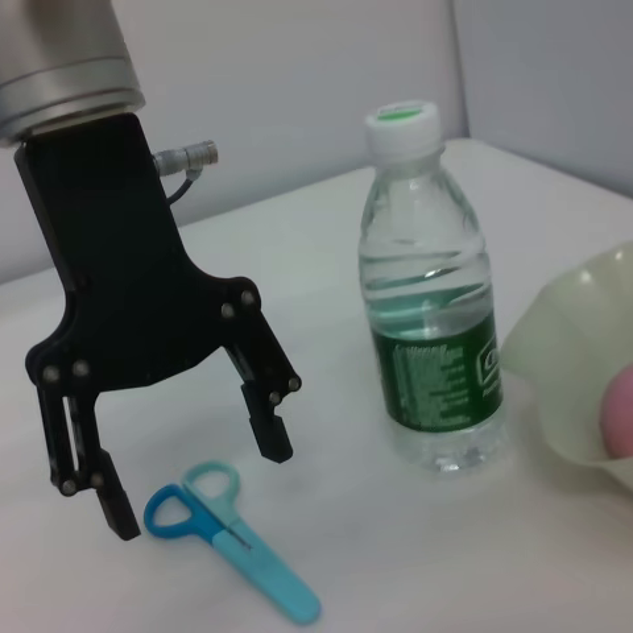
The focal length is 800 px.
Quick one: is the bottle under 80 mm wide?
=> yes
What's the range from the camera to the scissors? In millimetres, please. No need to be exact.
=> approximately 391 mm
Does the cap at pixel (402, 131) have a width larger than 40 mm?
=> no
